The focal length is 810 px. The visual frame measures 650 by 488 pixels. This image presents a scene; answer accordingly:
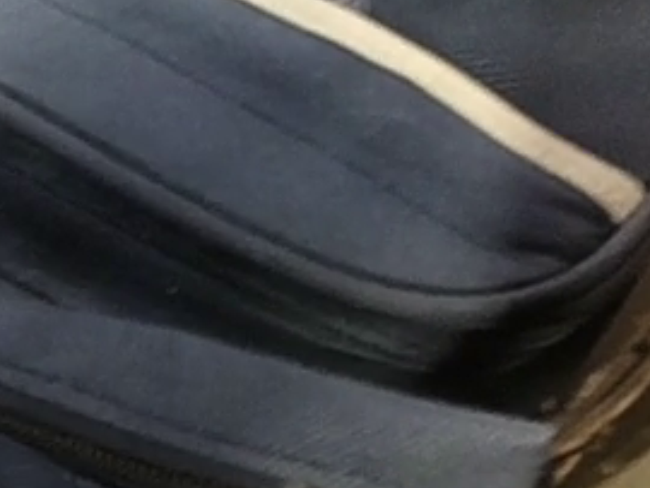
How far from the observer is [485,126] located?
0.149 metres

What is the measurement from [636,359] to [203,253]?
0.252 ft

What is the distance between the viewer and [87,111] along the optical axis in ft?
0.481

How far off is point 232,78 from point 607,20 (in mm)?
86

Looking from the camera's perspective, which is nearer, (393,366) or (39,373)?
(39,373)

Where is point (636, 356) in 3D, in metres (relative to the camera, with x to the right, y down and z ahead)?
(0.036, 0.013, 0.087)

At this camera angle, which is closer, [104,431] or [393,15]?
[104,431]

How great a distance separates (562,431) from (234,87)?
89mm

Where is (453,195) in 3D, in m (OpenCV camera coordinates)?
(0.023, -0.009, 0.141)

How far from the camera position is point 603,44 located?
168 mm

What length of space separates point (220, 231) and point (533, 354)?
0.058 m

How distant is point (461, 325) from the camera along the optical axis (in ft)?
0.429

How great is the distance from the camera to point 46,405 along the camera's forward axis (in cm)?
10.2

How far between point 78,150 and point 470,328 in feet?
0.249

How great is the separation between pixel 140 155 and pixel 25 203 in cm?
2.7

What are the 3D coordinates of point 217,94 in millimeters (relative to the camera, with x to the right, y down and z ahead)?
(-20, -28, 150)

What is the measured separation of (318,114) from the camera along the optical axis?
0.148 metres

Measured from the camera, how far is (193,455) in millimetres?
101

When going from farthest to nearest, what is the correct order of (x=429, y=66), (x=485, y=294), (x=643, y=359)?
1. (x=429, y=66)
2. (x=485, y=294)
3. (x=643, y=359)

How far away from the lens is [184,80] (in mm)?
152

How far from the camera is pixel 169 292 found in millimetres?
142

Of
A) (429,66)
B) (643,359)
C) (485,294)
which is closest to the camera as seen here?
(643,359)

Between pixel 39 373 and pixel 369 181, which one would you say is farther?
pixel 369 181
